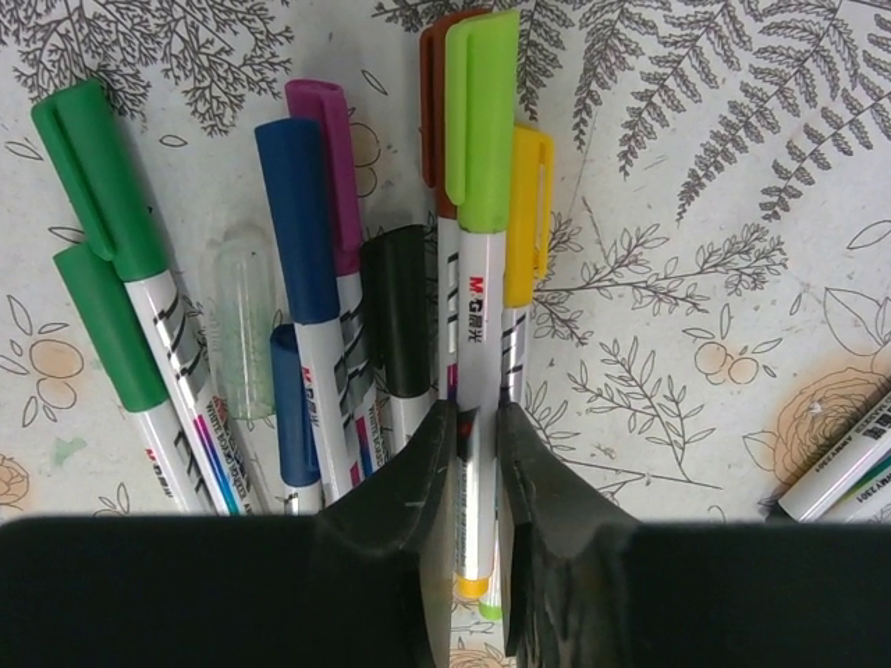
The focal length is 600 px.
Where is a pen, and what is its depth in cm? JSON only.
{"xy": [71, 114], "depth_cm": 12.0}
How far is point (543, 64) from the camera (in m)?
0.132
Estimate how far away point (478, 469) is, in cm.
14.4
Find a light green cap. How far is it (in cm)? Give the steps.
Position in the image: (482, 38)
Opposite edges: (446, 120), (512, 122)
Size in the image = sqrt((512 - 446)^2 + (122 - 120)^2) = 66 px
Physical size ≈ 1.3 cm
Depth = focal length * physical size / size in the image = 600 * 1.3 / 66 = 11.8 cm
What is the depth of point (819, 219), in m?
0.148
